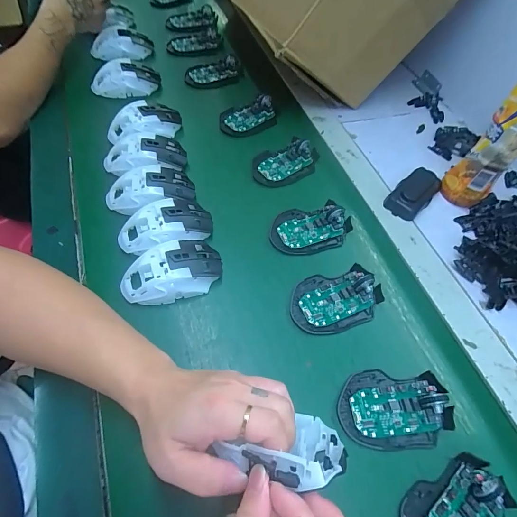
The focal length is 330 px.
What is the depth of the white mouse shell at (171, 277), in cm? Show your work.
Edges: (120, 287), (221, 259)
Actual span ≈ 12.5 cm
Apparent span = √((221 − 120)² + (287 − 259)²) = 105 px
Distance = focal length × actual span / apparent span = 330 × 12.5 / 105 = 39.3 cm
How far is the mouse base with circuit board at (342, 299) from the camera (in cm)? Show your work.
Edges: (290, 315), (381, 289)
Actual span ≈ 11.6 cm
Apparent span = √((381 − 290)² + (315 − 289)²) = 95 px
Distance = focal length × actual span / apparent span = 330 × 11.6 / 95 = 40.3 cm
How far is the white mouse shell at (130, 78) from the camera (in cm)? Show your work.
Edges: (91, 83), (161, 83)
Actual span ≈ 12.5 cm
Apparent span = 161 − 91 = 70 px
Distance = focal length × actual span / apparent span = 330 × 12.5 / 70 = 58.9 cm
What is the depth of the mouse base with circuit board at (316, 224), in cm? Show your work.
Edges: (269, 239), (351, 218)
Actual span ≈ 11.7 cm
Apparent span = √((351 − 269)² + (239 − 218)²) = 85 px
Distance = focal length × actual span / apparent span = 330 × 11.7 / 85 = 45.4 cm
